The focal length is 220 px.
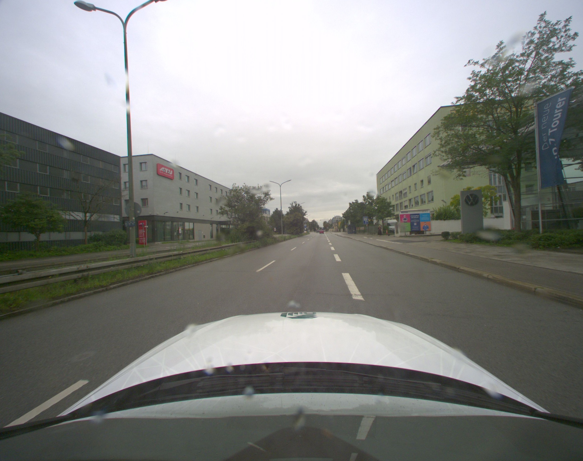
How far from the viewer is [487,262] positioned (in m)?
8.31

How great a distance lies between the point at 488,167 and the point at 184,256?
18.2 metres

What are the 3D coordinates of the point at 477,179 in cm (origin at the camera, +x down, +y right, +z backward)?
(-720, 2697, -3241)

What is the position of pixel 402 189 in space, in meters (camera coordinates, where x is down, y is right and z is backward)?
(-9.17, 24.92, -50.82)

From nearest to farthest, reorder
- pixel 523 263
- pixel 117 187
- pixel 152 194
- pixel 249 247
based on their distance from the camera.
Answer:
pixel 523 263 < pixel 249 247 < pixel 117 187 < pixel 152 194

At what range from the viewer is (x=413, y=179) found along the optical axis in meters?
44.6

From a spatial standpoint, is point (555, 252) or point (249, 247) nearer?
point (555, 252)

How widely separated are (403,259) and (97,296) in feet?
37.7

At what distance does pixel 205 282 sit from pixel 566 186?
2188 centimetres

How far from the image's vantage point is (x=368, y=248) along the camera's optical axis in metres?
17.4

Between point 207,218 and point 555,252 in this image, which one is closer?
point 555,252

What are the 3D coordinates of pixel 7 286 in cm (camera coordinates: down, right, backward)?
(114, -583, -442)

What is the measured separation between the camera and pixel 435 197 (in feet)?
119

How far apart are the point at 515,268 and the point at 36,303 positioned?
12500 mm

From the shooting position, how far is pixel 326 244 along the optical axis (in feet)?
73.8

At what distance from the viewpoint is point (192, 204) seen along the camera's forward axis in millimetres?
48488

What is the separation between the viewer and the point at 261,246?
67.2 ft

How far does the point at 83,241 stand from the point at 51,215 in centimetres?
545

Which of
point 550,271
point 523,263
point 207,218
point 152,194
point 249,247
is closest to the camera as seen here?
point 550,271

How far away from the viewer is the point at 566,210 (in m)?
15.6

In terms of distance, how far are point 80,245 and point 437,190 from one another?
47775mm

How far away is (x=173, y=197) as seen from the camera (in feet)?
140

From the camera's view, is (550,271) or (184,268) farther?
(184,268)
